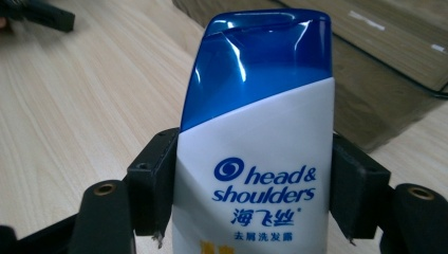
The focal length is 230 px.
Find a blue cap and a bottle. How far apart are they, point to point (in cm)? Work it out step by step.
Blue cap: at (263, 56), depth: about 7.4 cm
Bottle: at (254, 161), depth: about 7.5 cm
Gap across the image: about 3.4 cm
Depth gap = 7.5 - 7.4 = 0.1 cm
Distance = sqrt(gap across the image^2 + depth gap^2) = sqrt(3.4^2 + 0.1^2) = 3.4 cm
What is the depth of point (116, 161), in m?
0.19
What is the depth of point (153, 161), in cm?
7.2
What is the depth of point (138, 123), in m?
0.20
